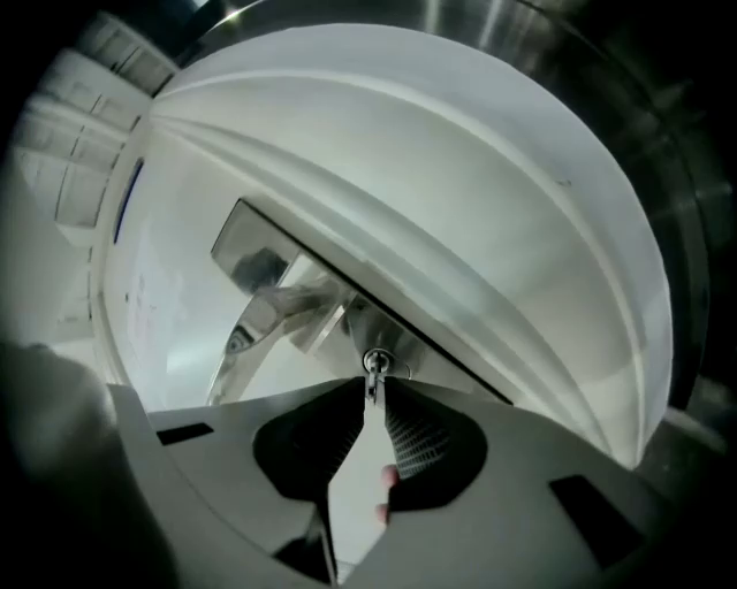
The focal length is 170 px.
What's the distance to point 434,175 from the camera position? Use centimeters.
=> ~7.7 centimeters.
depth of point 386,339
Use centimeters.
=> ~11.7 centimeters.
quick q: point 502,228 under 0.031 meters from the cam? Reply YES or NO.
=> NO.
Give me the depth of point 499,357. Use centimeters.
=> ~9.0 centimeters.
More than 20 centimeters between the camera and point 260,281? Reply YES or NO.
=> NO.
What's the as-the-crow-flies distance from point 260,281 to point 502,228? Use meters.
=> ~0.170 meters.
